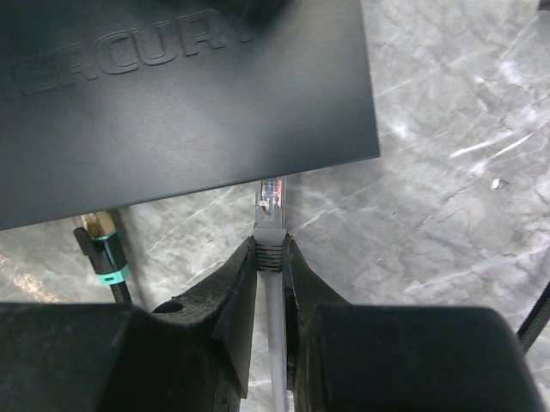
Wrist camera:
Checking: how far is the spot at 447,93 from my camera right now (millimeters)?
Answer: 129 millimeters
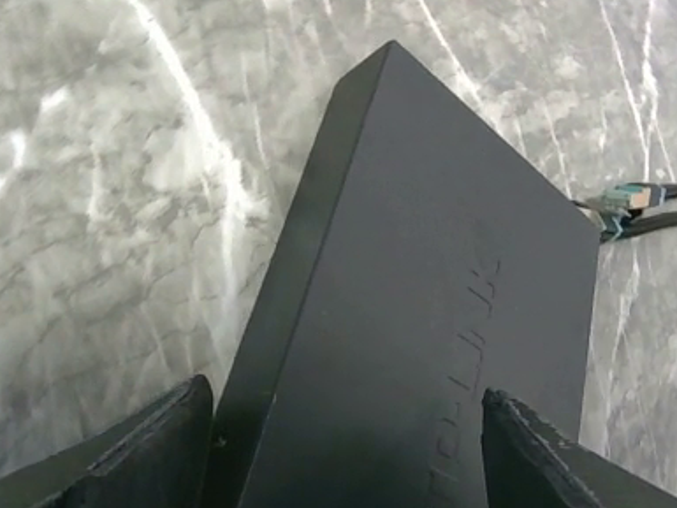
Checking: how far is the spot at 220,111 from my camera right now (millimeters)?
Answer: 181 millimeters
